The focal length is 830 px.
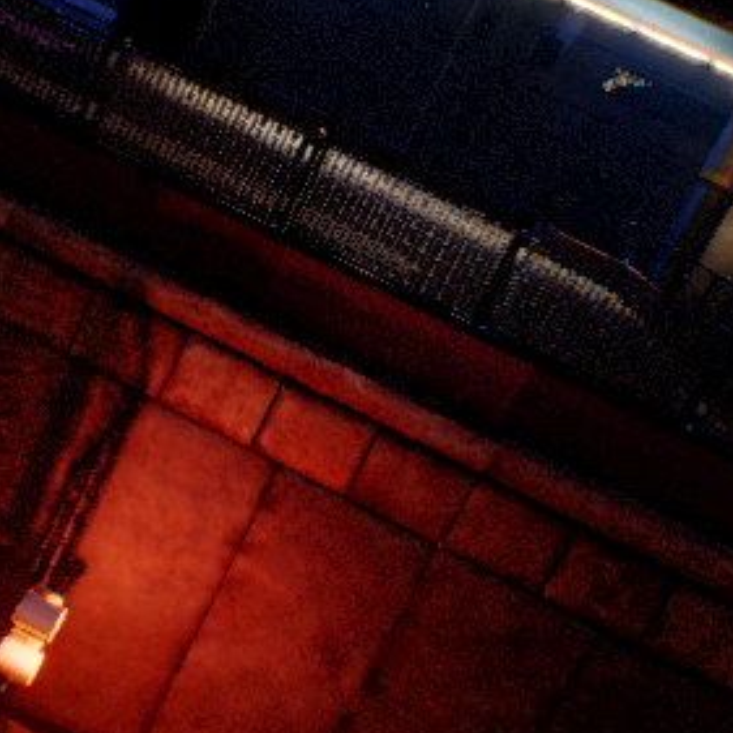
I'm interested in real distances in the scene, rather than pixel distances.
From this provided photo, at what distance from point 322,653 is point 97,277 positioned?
5.21 meters

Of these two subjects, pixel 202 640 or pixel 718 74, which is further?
pixel 718 74

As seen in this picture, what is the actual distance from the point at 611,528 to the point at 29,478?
22.1 feet

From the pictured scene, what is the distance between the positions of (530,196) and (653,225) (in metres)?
5.99

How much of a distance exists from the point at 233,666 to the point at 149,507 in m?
2.22

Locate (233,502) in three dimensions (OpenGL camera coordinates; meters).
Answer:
(-1.61, -1.52, -10.21)

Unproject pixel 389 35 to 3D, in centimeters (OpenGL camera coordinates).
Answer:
(116, 1625, -3893)

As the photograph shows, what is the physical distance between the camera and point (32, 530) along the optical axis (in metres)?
10.5

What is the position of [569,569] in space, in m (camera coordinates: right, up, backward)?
(2.20, -2.14, -10.16)

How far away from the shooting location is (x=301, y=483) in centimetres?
1005

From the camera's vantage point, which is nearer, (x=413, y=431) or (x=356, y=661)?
(x=413, y=431)

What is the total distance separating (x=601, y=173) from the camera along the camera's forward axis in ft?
134

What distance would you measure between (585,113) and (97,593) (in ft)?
116

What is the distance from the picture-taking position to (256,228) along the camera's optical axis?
930 centimetres

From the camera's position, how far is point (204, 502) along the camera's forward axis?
10229 mm

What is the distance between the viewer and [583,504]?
31.9 feet

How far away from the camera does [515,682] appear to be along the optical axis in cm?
1072

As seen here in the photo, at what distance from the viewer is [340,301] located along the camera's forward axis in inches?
374

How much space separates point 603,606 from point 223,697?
4667 mm

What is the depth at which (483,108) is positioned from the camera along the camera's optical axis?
41934mm

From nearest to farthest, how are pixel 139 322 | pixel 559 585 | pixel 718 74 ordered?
pixel 139 322
pixel 559 585
pixel 718 74

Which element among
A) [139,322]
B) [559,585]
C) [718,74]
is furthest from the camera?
[718,74]
